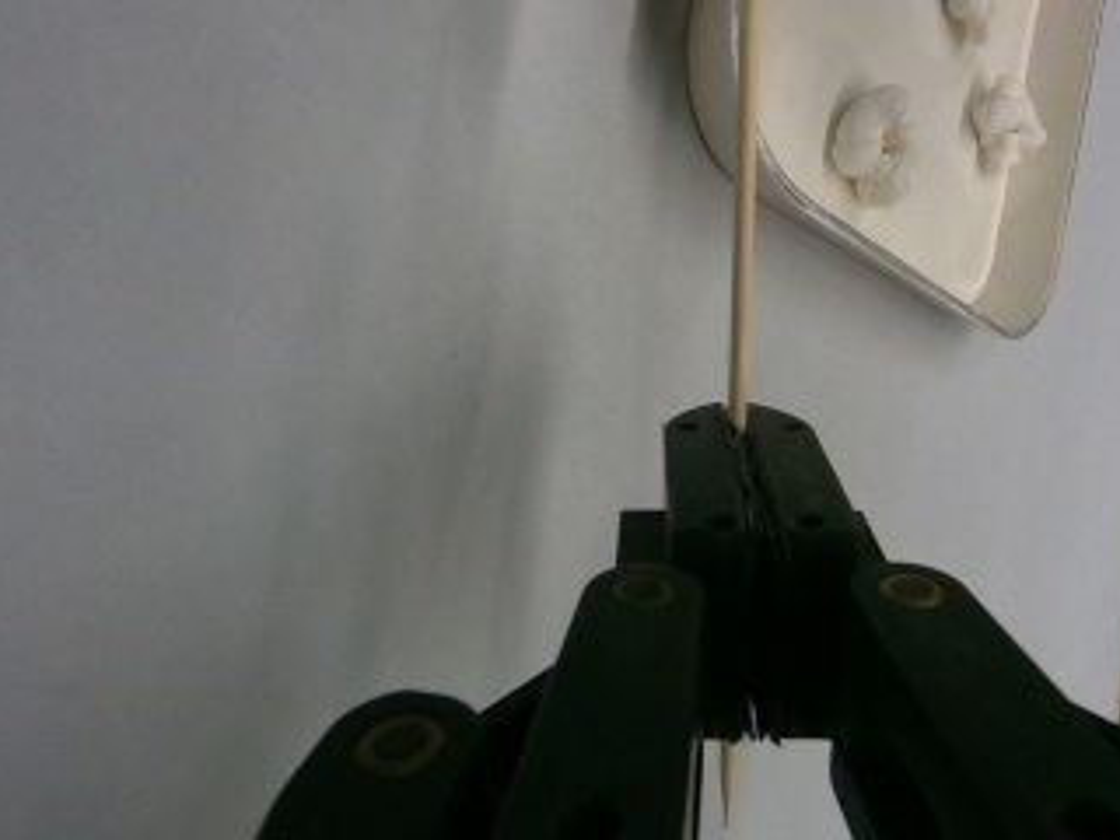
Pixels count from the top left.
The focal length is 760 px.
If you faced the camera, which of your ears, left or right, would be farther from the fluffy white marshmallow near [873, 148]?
right
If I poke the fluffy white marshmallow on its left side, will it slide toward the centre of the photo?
no
